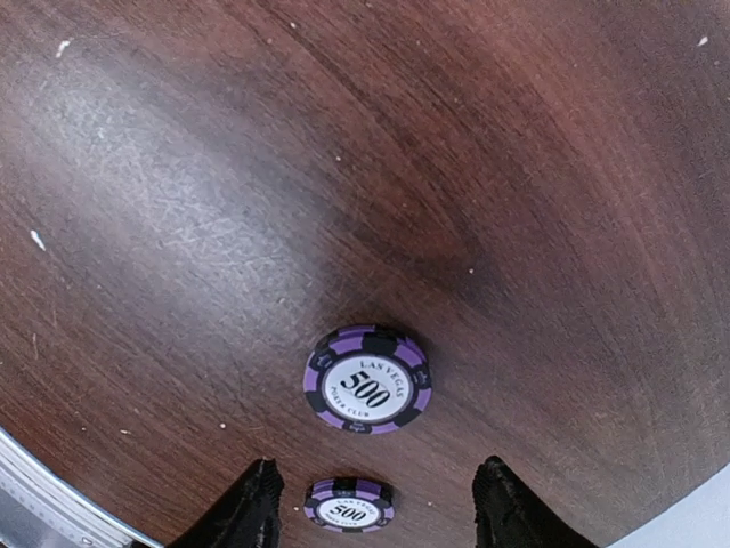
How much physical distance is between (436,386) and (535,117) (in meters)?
0.088

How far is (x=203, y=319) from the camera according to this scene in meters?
0.115

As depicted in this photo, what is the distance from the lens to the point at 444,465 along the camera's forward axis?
0.141 metres

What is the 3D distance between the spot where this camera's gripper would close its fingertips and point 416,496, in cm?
7.6

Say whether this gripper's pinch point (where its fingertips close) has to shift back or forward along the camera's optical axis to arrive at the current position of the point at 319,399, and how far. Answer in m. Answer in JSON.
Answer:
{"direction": "forward", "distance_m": 0.025}

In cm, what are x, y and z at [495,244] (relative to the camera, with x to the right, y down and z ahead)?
(3.4, -0.7, 10.2)

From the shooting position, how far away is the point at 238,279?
4.28 inches

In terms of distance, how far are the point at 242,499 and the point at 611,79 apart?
136 mm

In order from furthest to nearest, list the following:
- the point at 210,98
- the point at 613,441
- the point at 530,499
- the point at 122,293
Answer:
the point at 613,441, the point at 122,293, the point at 210,98, the point at 530,499

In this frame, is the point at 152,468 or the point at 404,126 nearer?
the point at 404,126

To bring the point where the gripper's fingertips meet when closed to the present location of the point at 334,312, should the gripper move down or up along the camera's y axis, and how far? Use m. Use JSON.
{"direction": "up", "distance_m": 0.043}

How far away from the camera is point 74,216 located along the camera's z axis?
0.101m

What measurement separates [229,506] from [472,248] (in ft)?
0.285

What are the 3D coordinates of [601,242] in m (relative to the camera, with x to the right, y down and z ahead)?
(0.068, -0.009, 0.101)

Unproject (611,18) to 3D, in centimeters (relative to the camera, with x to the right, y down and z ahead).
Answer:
(6.5, -6.8, 7.4)

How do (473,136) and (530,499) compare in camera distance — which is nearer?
(530,499)

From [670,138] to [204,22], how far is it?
13.4 centimetres

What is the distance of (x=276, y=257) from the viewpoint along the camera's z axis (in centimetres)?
10.6

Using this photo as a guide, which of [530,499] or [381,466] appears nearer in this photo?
[530,499]

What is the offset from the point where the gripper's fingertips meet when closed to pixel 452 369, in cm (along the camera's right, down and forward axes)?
(2.5, -2.3, 2.8)

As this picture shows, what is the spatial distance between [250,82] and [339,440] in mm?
122

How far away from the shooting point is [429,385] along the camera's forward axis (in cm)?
11.4

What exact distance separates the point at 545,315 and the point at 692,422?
12.6 centimetres

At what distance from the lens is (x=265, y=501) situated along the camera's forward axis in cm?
7.9

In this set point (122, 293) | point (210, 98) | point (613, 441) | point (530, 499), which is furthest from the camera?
point (613, 441)

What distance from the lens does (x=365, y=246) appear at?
0.104 meters

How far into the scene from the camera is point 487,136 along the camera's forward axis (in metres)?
0.090
